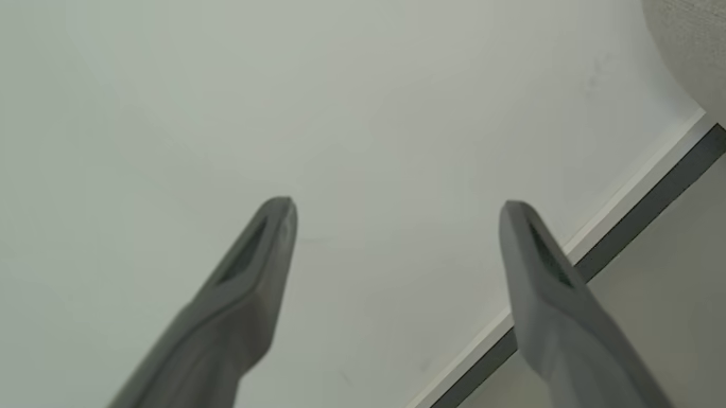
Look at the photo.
farther from camera: the point at (493, 143) than the point at (70, 334)? Yes or no? no
Depth estimate for the point at (251, 110), please. Answer in meters. 0.587
Roughly how much farther back than the point at (307, 19) is the point at (459, 148) in meters? 0.082
